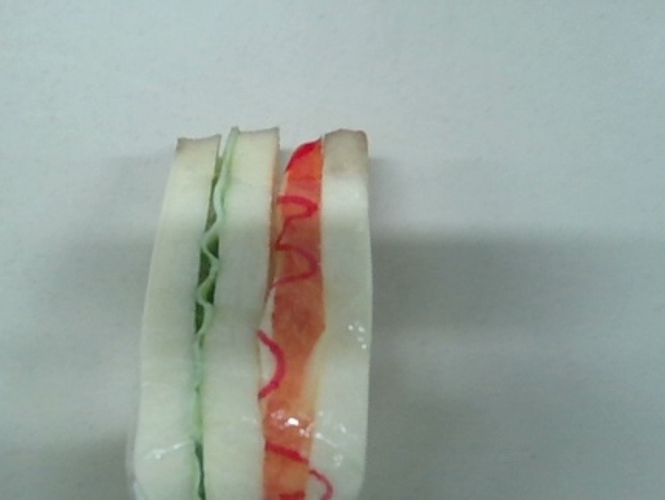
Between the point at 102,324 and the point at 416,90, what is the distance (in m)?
0.12

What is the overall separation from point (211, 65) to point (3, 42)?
0.186 ft

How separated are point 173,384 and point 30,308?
0.09 metres

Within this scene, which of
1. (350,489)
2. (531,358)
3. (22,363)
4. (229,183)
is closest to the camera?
(350,489)

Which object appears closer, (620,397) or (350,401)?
(350,401)

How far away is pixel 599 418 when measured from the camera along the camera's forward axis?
204 millimetres

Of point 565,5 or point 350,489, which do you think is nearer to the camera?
point 350,489

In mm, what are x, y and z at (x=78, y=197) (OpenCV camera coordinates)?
(-73, -15, 170)

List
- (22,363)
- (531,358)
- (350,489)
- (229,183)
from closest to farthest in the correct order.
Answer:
(350,489) < (229,183) < (22,363) < (531,358)

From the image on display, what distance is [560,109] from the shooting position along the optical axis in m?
0.19

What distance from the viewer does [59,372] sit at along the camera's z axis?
177 millimetres

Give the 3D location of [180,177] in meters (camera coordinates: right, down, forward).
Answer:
(-0.034, -0.016, 0.133)

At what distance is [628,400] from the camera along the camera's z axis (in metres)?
0.20

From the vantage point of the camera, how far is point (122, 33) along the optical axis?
165 millimetres

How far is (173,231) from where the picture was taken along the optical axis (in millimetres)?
126

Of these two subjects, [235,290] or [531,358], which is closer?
[235,290]

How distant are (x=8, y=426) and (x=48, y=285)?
0.159ft

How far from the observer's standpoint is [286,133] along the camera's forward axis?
17.6 cm

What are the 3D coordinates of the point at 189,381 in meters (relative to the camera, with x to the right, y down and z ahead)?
(-0.028, 0.025, 0.113)

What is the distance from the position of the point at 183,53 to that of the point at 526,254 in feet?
0.39

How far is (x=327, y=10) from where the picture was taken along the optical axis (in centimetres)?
17.1

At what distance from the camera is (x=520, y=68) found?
182mm

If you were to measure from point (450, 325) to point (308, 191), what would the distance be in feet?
0.27
